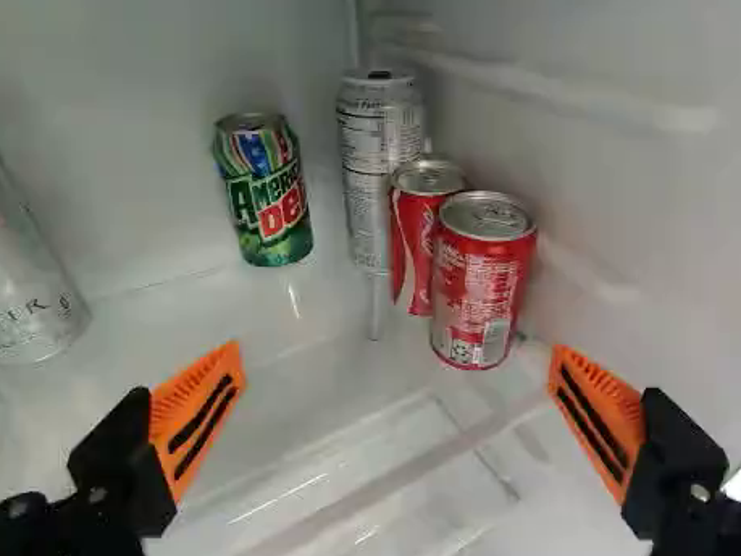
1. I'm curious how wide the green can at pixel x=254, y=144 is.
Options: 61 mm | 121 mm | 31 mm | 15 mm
61 mm
